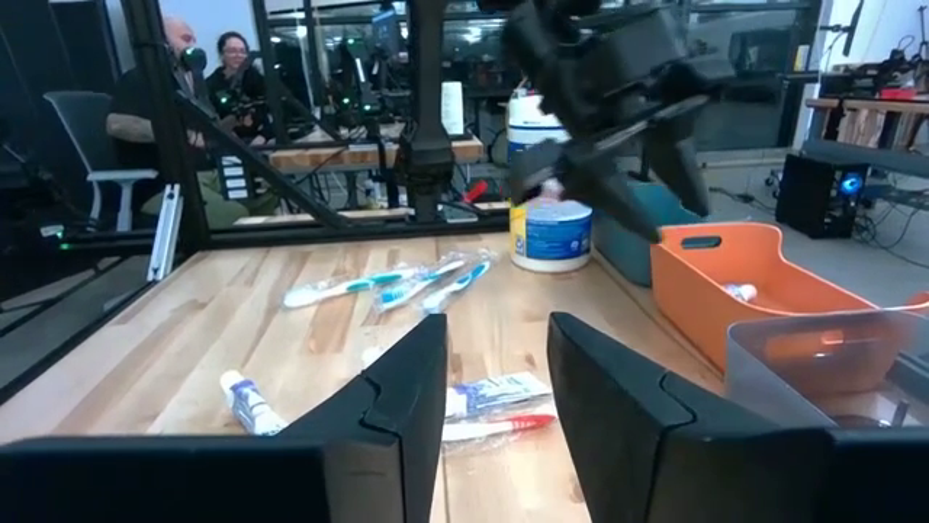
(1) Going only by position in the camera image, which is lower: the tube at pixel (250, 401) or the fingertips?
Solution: the tube at pixel (250, 401)
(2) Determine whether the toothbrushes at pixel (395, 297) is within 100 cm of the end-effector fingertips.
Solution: yes
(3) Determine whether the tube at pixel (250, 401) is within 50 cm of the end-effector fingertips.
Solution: yes
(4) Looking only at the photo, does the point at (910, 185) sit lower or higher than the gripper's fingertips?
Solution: higher
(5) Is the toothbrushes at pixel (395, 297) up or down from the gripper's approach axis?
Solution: down
